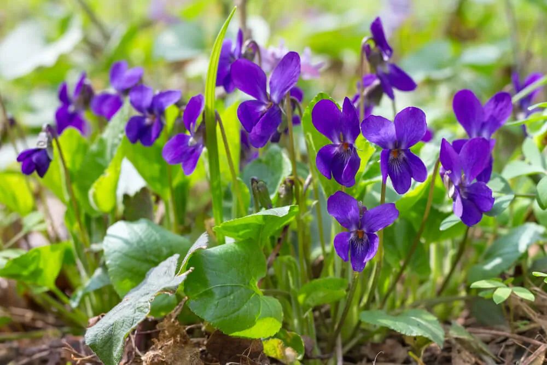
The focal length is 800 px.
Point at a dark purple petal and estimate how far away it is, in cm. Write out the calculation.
Pixel: (284, 76)
Endpoints: (273, 101), (295, 52)
Apparent span = √((295 − 273)² + (101 − 52)²) = 54 px
Real span ≈ 1.2 cm
Depth = focal length × real span / apparent span = 800 × 1.2 / 54 = 17.8 cm
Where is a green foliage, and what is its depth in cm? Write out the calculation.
Pixel: (232, 290)
Endpoints: (204, 250), (266, 336)
Apparent span = √((266 − 204)² + (336 − 250)²) = 106 px
Real span ≈ 2.3 cm
Depth = focal length × real span / apparent span = 800 × 2.3 / 106 = 17.4 cm
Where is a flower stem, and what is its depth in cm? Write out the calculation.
Pixel: (296, 187)
Endpoints: (286, 94), (304, 281)
Apparent span = √((304 − 286)² + (281 − 94)²) = 188 px
Real span ≈ 4.5 cm
Depth = focal length × real span / apparent span = 800 × 4.5 / 188 = 19.1 cm
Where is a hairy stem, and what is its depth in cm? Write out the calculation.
Pixel: (417, 236)
Endpoints: (380, 308), (440, 160)
Apparent span = √((440 − 380)² + (308 − 160)²) = 160 px
Real span ≈ 3.7 cm
Depth = focal length × real span / apparent span = 800 × 3.7 / 160 = 18.5 cm
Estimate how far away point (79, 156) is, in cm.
22.6
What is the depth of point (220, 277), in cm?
17.3
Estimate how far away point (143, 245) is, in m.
0.193
